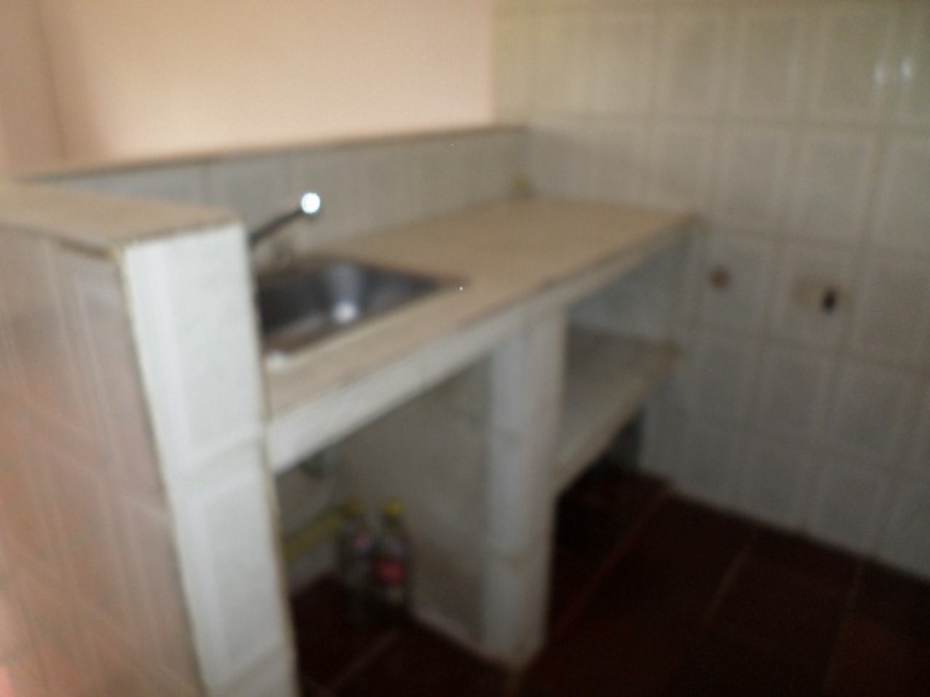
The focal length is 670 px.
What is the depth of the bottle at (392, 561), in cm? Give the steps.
Endpoints: (392, 500), (392, 620)
Real size ~ 30.5 cm
Size in pixels = 620 - 500 = 120 px
Depth = focal length * real size / size in pixels = 670 * 30.5 / 120 = 170.3 cm
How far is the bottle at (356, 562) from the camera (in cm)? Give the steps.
Endpoints: (356, 502), (350, 623)
Real size ~ 31.2 cm
Size in pixels = sqrt((356 - 350)**2 + (623 - 502)**2) = 121 px
Depth = focal length * real size / size in pixels = 670 * 31.2 / 121 = 172.8 cm
